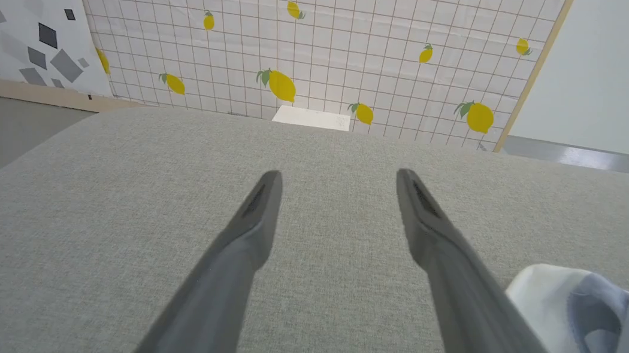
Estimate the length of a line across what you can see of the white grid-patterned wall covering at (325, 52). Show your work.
True size ≈ 127.0 cm
Edge pixels: (103, 52), (540, 52)
Size in the image = 540 - 103 = 437 px
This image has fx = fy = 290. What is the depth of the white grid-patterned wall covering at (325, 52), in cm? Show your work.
Depth = focal length × true size / size in the image = 290 × 127.0 / 437 = 84.3 cm
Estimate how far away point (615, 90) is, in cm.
92.1
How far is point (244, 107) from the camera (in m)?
0.951
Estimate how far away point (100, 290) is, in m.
0.178
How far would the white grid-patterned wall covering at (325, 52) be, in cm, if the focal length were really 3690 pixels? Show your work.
Depth = focal length × true size / size in the image = 3690 × 127.0 / 437 = 1072.4 cm
